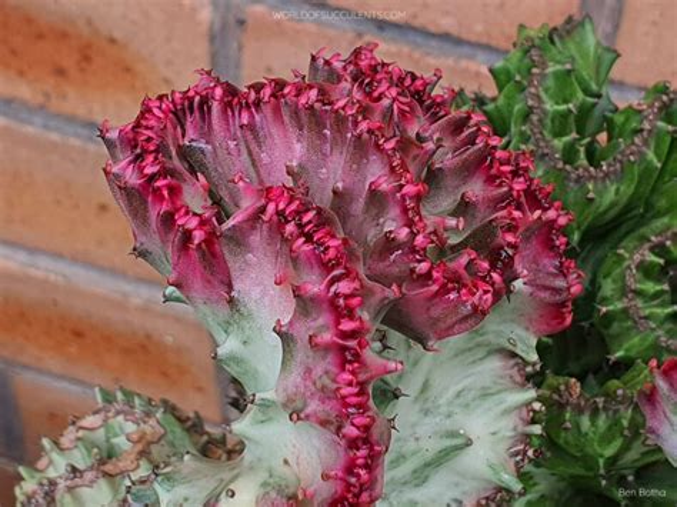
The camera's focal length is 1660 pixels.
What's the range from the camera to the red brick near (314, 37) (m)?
Its depth is about 1.168 m.

